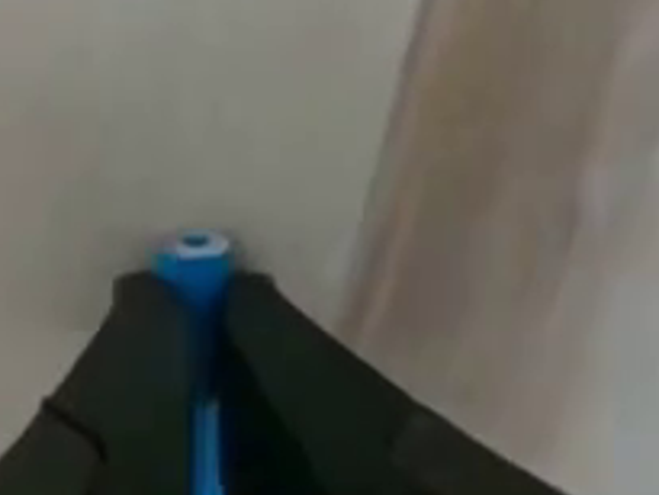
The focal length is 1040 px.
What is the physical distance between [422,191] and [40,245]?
0.037 m

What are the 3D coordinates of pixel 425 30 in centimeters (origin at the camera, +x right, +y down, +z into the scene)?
(0.8, -2.0, 9.7)

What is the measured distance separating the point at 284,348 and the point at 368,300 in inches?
0.81

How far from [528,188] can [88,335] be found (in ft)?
0.146

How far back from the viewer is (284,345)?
0.290ft

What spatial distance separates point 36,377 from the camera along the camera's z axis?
0.345 feet

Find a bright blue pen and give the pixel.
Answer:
(200,425)

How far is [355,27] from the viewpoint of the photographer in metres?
0.095

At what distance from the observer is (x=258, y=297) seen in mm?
99

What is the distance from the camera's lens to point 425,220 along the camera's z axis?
4.09 inches

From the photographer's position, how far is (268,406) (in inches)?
3.11

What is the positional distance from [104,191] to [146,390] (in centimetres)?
2.7

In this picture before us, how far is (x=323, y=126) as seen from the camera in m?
0.099

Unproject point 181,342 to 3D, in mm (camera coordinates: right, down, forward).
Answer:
(-13, 8, 87)

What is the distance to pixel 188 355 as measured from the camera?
8.6 centimetres
